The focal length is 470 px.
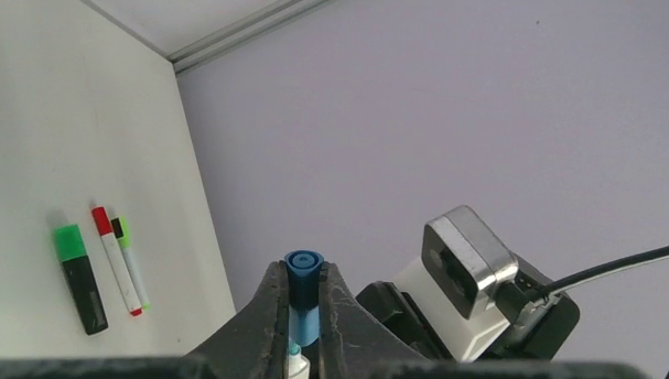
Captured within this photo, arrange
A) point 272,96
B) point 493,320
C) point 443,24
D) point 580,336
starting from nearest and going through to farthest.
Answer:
1. point 493,320
2. point 580,336
3. point 443,24
4. point 272,96

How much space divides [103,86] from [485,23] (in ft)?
1.810

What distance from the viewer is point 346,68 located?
30.76 inches

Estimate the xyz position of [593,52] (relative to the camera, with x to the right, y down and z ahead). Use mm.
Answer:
(363, -191, 693)

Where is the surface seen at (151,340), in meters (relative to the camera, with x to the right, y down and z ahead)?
(-0.202, 0.168, 0.503)

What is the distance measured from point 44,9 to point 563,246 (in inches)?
28.32

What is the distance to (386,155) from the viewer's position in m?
0.745

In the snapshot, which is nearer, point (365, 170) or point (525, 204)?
point (525, 204)

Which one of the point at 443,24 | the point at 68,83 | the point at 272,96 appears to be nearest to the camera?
the point at 68,83

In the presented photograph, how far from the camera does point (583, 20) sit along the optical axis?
70.2 cm

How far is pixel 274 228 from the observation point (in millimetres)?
772

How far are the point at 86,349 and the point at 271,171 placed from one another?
1.418 feet

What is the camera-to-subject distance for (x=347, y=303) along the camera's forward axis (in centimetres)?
10.9

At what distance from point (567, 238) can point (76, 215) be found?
61.6 cm

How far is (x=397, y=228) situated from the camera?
724mm

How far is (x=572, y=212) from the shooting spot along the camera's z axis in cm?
66.8

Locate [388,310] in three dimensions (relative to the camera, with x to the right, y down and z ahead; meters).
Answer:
(0.027, 0.060, 0.235)

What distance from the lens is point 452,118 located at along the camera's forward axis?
729 millimetres

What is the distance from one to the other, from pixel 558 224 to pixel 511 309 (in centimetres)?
50.7

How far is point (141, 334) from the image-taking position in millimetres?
492

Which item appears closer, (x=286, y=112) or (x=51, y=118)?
(x=51, y=118)

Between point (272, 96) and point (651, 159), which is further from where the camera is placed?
point (272, 96)
